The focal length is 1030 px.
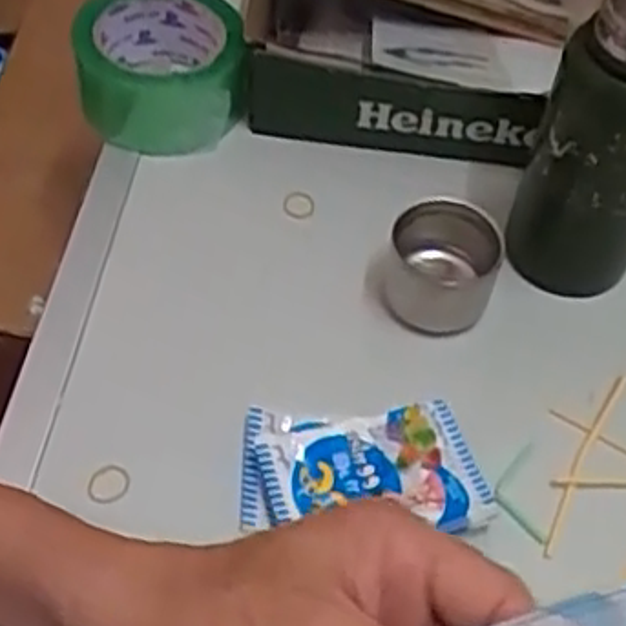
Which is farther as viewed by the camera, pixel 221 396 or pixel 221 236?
pixel 221 396

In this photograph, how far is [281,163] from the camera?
0.65 m

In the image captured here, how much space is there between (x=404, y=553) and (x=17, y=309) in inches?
19.46

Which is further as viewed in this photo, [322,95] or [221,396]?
[221,396]

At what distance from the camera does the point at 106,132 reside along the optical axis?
25.44 inches

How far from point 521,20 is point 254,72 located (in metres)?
0.20

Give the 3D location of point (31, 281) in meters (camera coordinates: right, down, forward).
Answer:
(-0.200, -0.022, 0.739)

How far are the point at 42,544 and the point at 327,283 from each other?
0.36 metres

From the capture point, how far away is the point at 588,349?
2.006 ft

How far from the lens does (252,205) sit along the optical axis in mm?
643

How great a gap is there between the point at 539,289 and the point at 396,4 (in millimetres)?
217

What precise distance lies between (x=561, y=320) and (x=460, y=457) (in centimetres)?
13.0

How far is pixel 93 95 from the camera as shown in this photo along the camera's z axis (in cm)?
63.9

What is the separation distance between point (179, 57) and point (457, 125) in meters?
0.20

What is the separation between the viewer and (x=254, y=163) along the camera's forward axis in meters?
0.65

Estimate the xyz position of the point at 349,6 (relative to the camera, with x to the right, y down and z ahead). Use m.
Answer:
(0.025, -0.211, 0.703)

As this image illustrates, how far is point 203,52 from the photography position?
67.8 cm

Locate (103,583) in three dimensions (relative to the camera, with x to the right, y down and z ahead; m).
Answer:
(-0.062, 0.079, 0.307)

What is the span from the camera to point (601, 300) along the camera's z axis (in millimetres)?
605

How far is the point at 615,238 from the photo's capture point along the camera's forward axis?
0.56 meters
